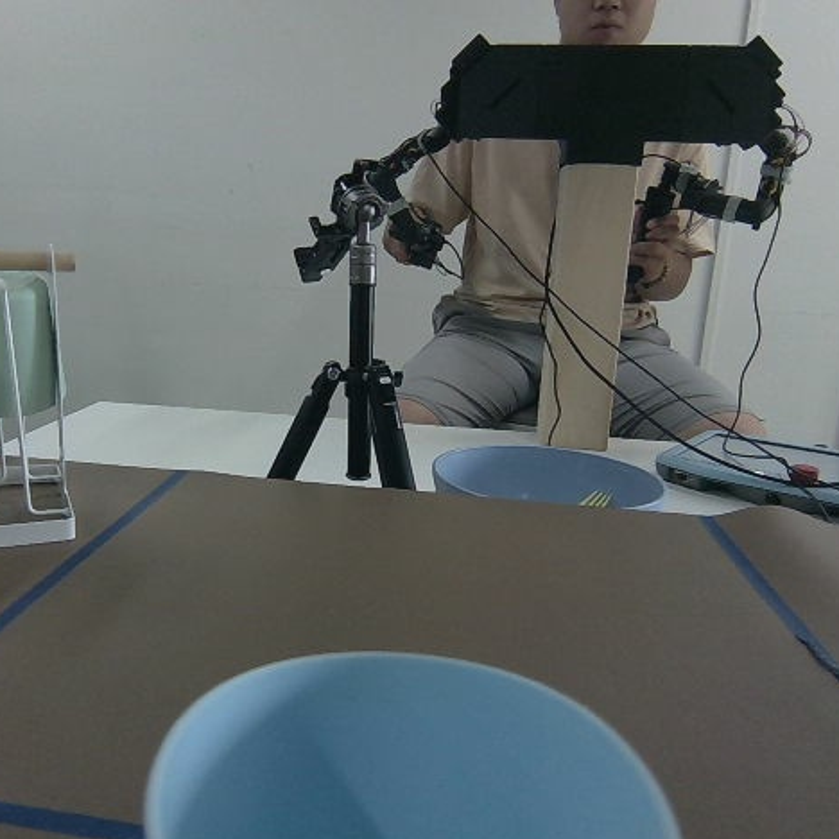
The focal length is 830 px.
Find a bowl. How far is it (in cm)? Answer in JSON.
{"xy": [536, 474], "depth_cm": 80.5}
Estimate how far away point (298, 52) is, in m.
2.37
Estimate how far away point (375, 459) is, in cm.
72.7
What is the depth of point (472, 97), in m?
1.13
